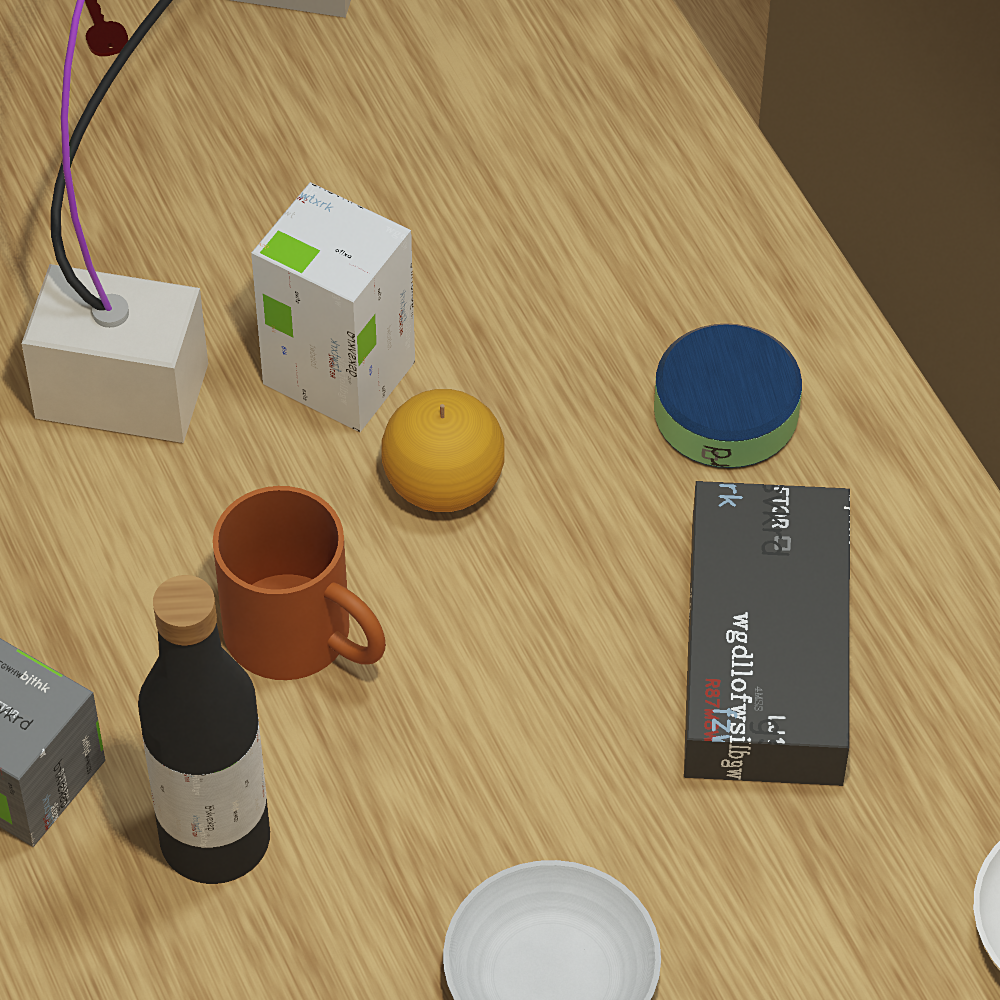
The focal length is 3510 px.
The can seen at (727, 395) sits 2.02 m from the camera.
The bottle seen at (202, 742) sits 1.76 m from the camera.
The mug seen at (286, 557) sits 1.97 m from the camera.
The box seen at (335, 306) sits 1.96 m from the camera.
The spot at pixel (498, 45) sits 2.22 m from the camera.
